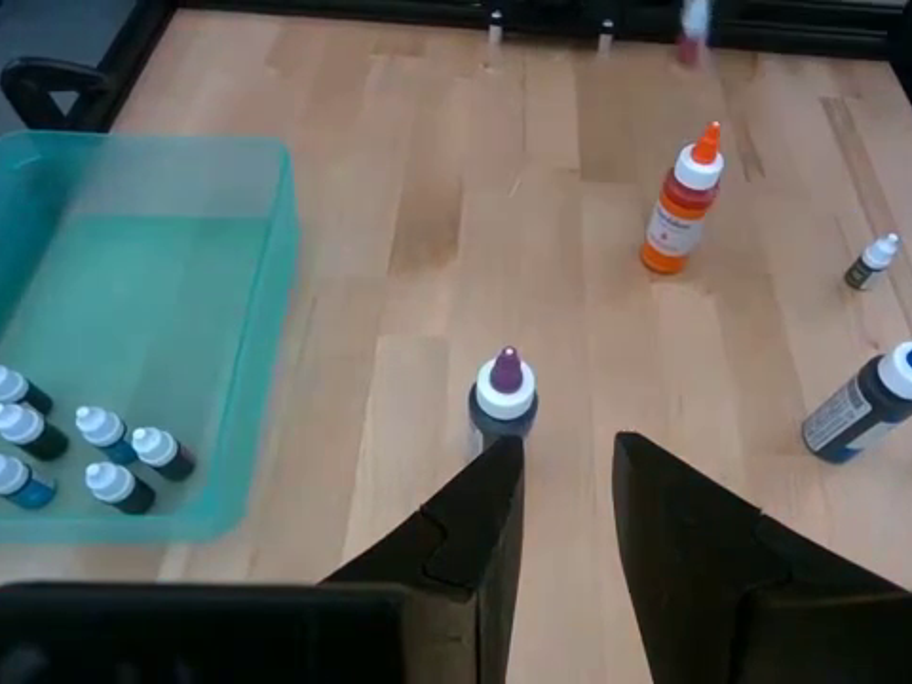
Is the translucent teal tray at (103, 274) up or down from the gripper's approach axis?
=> Down
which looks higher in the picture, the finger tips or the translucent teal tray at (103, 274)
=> The translucent teal tray at (103, 274)
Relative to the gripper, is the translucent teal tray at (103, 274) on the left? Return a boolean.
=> True
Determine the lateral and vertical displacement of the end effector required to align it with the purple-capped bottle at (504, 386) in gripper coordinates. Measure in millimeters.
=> Left: 15 mm, down: 57 mm
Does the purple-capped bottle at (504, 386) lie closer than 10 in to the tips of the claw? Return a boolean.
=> True
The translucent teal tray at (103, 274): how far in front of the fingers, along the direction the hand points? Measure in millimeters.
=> 311 mm
